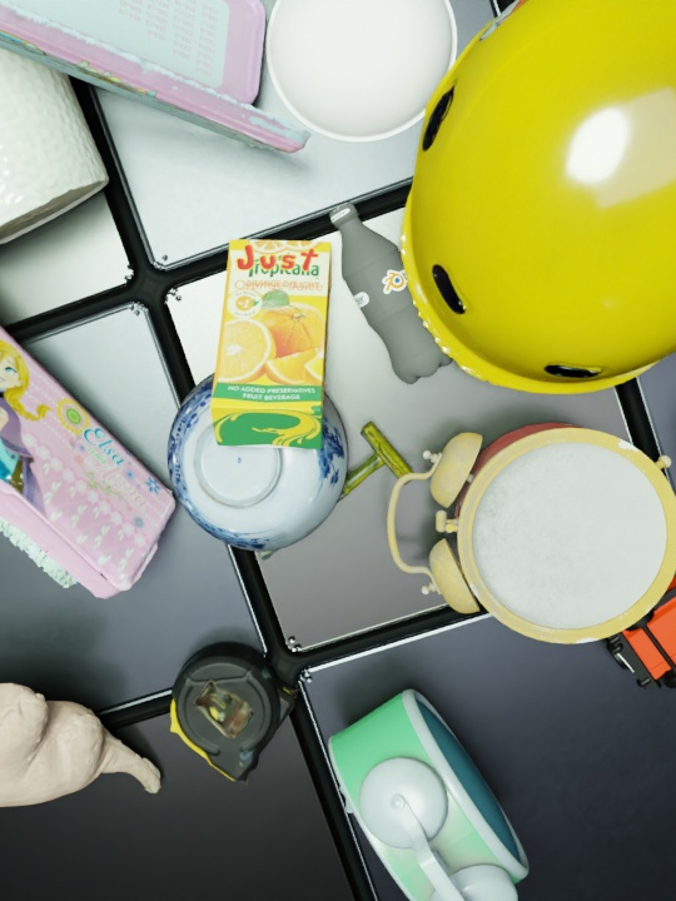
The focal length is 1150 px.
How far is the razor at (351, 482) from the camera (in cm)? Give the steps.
Edges: (257, 556), (409, 465)
True size across the line of sight ≈ 10.7 cm
Size in pixels = √((409 - 257)² + (556 - 465)²) = 177 px
Distance = focal length × true size / size in pixels = 1150 × 10.7 / 177 = 69.5 cm
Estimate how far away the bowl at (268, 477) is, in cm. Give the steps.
Edges: (168, 463), (347, 463)
True size across the line of sight ≈ 10.4 cm
Size in pixels = 347 - 168 = 179 px
Distance = focal length × true size / size in pixels = 1150 × 10.4 / 179 = 66.8 cm
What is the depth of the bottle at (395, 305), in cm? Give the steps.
Edges: (343, 204), (423, 377)
True size across the line of sight ≈ 11.1 cm
Size in pixels = √((423 - 343)² + (377 - 204)²) = 191 px
Distance = focal length × true size / size in pixels = 1150 × 11.1 / 191 = 66.8 cm
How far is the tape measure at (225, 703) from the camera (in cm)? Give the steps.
Edges: (261, 654), (195, 752)
True size across the line of sight ≈ 7.2 cm
Size in pixels = √((261 - 195)² + (752 - 654)²) = 118 px
Distance = focal length × true size / size in pixels = 1150 × 7.2 / 118 = 70.2 cm
